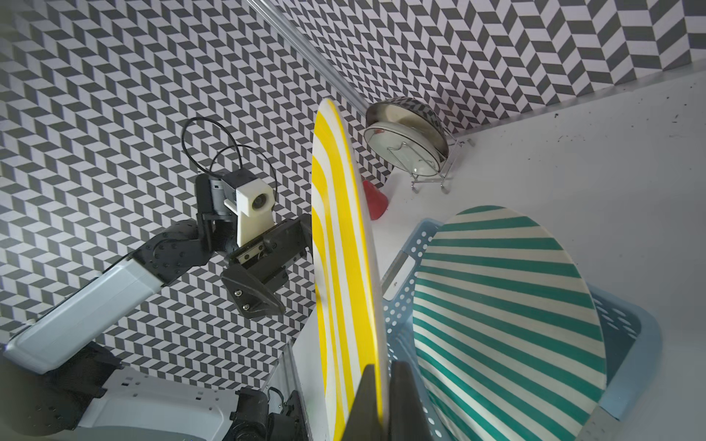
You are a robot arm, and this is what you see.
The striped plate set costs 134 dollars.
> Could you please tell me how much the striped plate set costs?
134 dollars
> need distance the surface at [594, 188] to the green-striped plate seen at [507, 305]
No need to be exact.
20 centimeters
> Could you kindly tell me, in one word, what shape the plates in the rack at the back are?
Round
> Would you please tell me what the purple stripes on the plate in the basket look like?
The stripes on the plate in the basket are actually green, not purple.
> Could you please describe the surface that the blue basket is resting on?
It is resting on a plain, pale grey or white flat surface.
